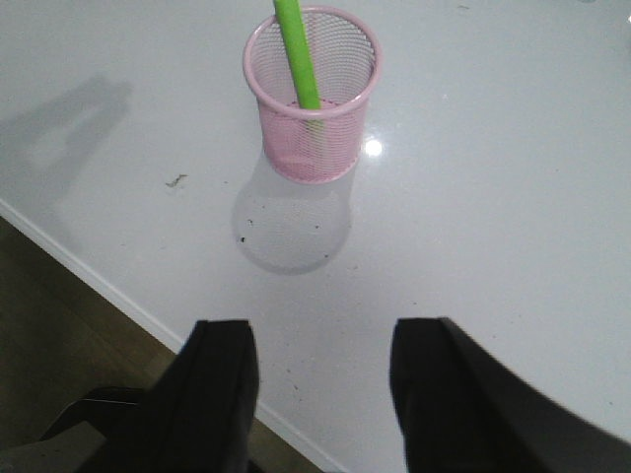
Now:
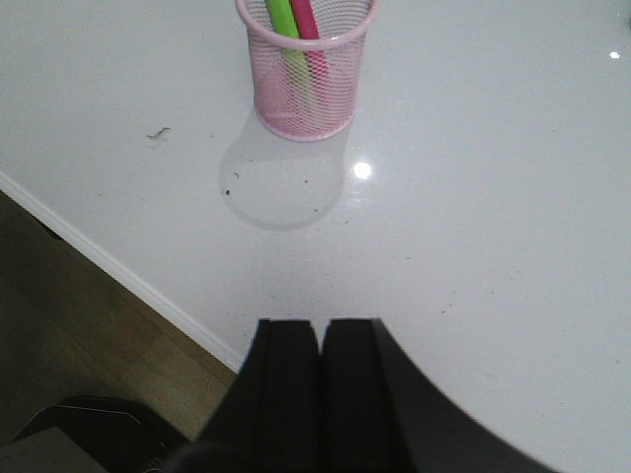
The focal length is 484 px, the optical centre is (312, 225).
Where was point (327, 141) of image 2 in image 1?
[335, 184]
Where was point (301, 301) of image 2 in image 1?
[313, 345]
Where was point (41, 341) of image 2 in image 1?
[66, 335]
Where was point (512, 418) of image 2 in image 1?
hidden
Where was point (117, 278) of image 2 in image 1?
[144, 326]
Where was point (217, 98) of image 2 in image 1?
[229, 142]
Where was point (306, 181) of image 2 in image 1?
[315, 226]
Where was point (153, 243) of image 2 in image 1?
[175, 291]
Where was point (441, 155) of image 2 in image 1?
[444, 195]
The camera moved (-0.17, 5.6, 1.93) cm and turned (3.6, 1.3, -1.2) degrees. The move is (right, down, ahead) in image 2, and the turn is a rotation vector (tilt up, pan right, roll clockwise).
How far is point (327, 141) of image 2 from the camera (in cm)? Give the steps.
Match in image 1: (335, 184)
Lens distortion: small
Without the rotation = (335, 184) rotated by (-3.6, -1.3, 1.2) degrees = (324, 215)
Parallax in y = 215 - 141 = 74 px
Pixels from centre = 215 - 225 = -10 px
Depth = (focal length · move down - pixels from centre · move ahead) / parallax = (484 · 5.6 - (-10) · 1.93) / 74 = (2710.4 - (-19.3)) / 74 = 2729.7 / 74 = 36.9 cm
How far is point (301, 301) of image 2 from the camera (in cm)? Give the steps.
Match in image 1: (313, 345)
Lens distortion: small
Without the rotation = (313, 345) rotated by (-3.6, -1.3, 1.2) degrees = (299, 378)
Parallax in y = 378 - 301 = 77 px
Pixels from centre = 378 - 225 = 153 px
Depth = (focal length · move down - pixels from centre · move ahead) / parallax = (484 · 5.6 - 153 · 1.93) / 77 = (2710.4 - 295.29) / 77 = 2415.11 / 77 = 31.4 cm
